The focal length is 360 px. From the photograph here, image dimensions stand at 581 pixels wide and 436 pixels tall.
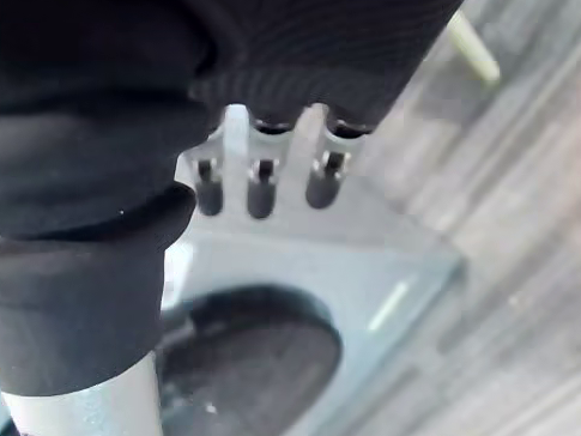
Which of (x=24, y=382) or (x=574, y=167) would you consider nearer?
(x=24, y=382)

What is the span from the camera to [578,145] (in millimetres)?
574

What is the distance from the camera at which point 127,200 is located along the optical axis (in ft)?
0.192

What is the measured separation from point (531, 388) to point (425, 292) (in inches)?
8.26

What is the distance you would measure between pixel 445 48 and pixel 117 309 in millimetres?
775

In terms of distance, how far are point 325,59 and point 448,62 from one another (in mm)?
737

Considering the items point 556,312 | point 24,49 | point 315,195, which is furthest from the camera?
point 556,312

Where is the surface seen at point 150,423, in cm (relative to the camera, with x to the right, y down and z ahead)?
(-3.8, 5.6, 9.2)

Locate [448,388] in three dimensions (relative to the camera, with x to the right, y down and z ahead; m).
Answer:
(0.290, 0.316, 0.673)

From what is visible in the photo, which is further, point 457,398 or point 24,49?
point 457,398

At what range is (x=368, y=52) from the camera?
6.5 centimetres

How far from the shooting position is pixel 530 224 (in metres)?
0.609

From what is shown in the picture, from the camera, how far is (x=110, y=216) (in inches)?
2.28

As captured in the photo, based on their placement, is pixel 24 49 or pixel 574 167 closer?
pixel 24 49

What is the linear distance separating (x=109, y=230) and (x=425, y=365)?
2.506 feet

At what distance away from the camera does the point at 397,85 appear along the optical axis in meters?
0.085

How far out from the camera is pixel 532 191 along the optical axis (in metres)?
0.609

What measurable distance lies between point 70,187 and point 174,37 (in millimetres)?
26

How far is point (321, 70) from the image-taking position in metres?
0.068

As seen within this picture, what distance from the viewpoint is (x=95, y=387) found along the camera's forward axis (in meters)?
0.075

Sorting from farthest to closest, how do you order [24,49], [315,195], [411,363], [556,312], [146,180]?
1. [411,363]
2. [556,312]
3. [315,195]
4. [146,180]
5. [24,49]

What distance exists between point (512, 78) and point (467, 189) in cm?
18.4

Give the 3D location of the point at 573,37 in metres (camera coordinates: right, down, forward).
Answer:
(0.410, -0.261, 0.583)
